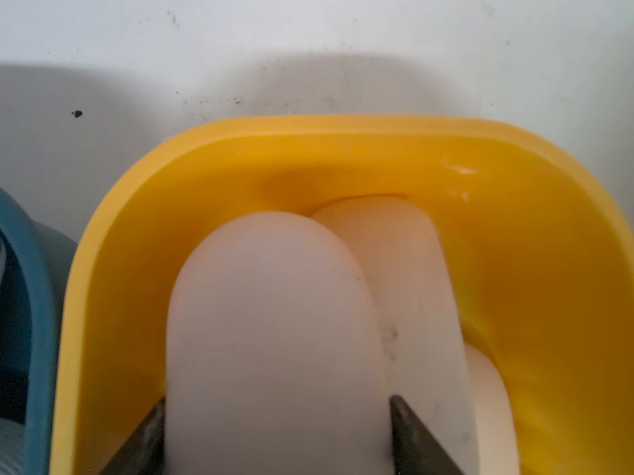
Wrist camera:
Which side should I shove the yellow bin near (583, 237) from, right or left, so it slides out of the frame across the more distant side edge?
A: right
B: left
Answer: A
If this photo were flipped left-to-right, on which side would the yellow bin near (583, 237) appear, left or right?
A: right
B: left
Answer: B
